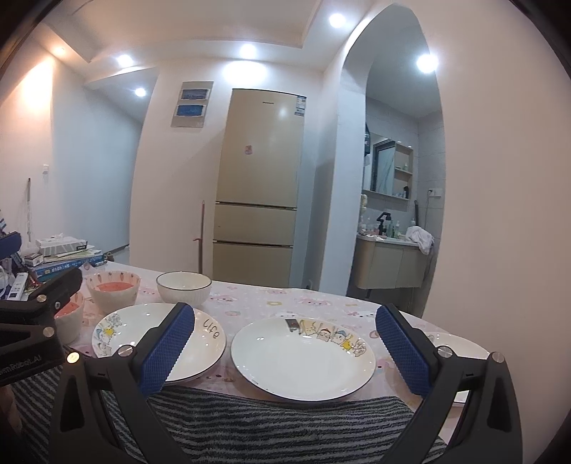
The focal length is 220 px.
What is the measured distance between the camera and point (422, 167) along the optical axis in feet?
6.51

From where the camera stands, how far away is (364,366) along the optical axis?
0.822ft

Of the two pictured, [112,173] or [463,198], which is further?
[112,173]

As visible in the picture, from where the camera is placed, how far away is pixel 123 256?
113.43 inches

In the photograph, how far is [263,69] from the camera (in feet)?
5.42

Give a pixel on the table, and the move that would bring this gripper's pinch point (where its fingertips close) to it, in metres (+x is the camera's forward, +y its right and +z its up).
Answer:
[285, 303], offset (0.384, 0.000, -0.114)

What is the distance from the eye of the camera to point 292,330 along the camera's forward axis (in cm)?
36.3

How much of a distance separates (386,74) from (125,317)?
232.5cm

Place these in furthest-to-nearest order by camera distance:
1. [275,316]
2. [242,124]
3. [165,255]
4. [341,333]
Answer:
[165,255]
[242,124]
[275,316]
[341,333]

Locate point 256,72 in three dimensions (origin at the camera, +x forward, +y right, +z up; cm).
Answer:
(164.6, -28.0, 162.7)

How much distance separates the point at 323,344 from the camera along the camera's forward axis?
335 millimetres

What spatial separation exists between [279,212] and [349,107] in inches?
39.30

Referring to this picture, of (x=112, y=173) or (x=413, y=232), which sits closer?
(x=413, y=232)

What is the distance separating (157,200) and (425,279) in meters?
2.62

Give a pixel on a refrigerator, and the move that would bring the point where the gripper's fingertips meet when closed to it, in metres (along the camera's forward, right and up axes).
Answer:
(258, 192), offset (1.214, -0.169, 0.335)

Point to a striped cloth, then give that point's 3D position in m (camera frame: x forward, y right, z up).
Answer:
(285, 425), at (0.136, 0.000, -0.156)

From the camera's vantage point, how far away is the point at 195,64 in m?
1.52

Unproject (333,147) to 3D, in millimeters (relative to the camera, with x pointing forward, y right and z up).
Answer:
(1503, 355, 690)

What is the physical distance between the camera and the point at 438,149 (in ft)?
5.66

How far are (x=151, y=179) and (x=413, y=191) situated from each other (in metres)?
2.64
